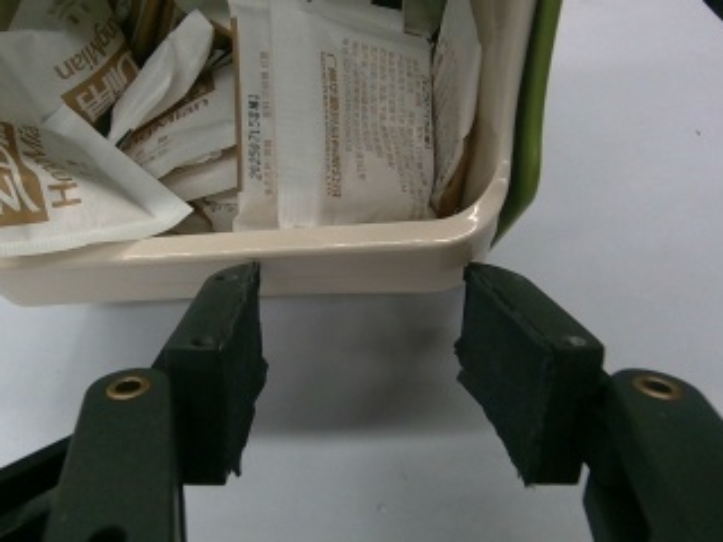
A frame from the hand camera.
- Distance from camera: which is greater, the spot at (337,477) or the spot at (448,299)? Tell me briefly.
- It would be the spot at (448,299).
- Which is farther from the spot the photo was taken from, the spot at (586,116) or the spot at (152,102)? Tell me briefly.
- The spot at (586,116) is more distant.
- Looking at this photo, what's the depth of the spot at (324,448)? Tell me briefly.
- Close to 13.9 cm.
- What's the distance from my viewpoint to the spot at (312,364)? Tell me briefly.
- Roughly 15.3 cm from the viewpoint.
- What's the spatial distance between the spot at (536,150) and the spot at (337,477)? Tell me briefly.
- 9.7 cm
